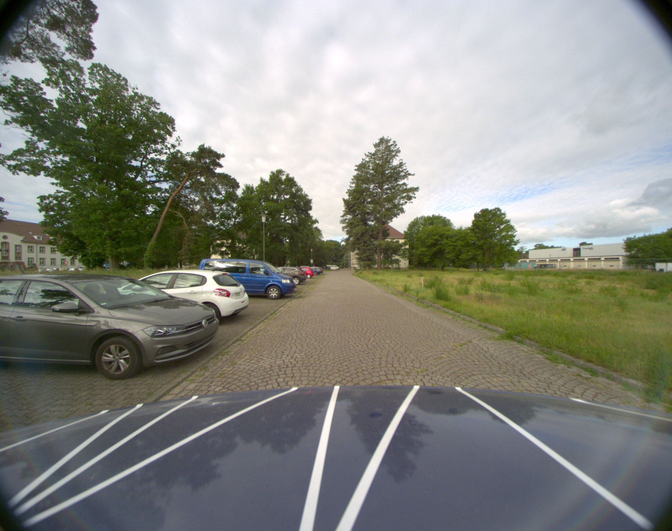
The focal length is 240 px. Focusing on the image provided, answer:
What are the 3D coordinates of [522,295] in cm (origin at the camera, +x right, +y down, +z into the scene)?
(893, 134, 1139)

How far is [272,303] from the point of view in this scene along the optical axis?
11.1 m

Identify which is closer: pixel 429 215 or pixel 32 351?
pixel 32 351

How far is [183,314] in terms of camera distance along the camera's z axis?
4.31 meters

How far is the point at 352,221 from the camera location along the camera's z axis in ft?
168

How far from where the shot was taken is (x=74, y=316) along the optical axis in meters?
3.32

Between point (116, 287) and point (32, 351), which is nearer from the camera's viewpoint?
point (32, 351)

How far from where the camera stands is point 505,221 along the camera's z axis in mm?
41488

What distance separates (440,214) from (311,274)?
58.9 m

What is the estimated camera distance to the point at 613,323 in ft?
21.6

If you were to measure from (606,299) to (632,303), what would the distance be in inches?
43.1

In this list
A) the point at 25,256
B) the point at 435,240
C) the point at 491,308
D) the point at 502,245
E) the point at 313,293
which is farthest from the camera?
the point at 25,256

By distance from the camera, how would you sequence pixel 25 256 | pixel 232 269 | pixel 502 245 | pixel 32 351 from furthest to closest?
pixel 25 256
pixel 502 245
pixel 232 269
pixel 32 351

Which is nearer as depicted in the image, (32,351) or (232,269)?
(32,351)

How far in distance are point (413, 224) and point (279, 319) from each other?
76.2m

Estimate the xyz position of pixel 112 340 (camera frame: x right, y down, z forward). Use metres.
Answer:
(-3.09, 0.99, 3.24)

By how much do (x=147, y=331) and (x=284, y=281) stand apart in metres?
8.14

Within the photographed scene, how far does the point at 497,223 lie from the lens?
41640 mm

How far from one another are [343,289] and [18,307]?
48.0ft

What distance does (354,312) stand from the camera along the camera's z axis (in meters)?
8.45

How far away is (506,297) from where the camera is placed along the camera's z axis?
36.0ft

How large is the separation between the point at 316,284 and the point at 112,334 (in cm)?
1905

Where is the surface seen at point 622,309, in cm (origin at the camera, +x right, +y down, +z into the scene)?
(950, 139, 786)
